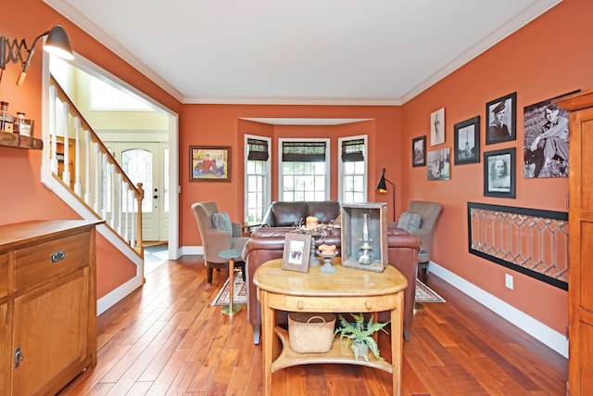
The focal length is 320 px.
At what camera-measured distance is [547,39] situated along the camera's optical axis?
97.7 inches

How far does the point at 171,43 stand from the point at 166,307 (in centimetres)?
271

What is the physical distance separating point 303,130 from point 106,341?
15.6 feet

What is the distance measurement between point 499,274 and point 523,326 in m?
0.50

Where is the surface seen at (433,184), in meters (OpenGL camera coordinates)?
(1.91, 0.19, -4.45)

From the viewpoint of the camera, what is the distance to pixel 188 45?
11.1 feet

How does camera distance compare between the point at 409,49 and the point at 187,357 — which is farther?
the point at 409,49

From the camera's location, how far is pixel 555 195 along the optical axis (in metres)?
2.38

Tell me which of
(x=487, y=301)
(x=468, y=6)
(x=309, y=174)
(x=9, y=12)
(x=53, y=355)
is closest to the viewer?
(x=53, y=355)

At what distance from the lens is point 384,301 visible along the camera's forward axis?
5.54 feet

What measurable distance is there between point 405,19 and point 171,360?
3325mm

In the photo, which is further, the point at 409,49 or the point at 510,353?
the point at 409,49

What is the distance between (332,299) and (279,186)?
4693mm

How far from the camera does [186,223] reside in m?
5.48

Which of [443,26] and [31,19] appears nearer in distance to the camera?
[31,19]

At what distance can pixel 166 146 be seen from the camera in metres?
6.69

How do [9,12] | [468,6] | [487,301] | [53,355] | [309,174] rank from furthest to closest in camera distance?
[309,174] > [487,301] > [468,6] > [9,12] > [53,355]

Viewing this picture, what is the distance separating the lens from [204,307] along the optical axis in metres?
3.20

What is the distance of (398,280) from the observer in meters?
1.78

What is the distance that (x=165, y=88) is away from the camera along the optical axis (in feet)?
15.3

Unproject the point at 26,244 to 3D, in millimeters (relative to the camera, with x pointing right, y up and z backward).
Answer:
(-1320, -226, -1558)

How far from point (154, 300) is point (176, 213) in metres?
2.01

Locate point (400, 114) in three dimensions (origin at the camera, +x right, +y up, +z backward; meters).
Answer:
(1.83, 1.47, -5.61)
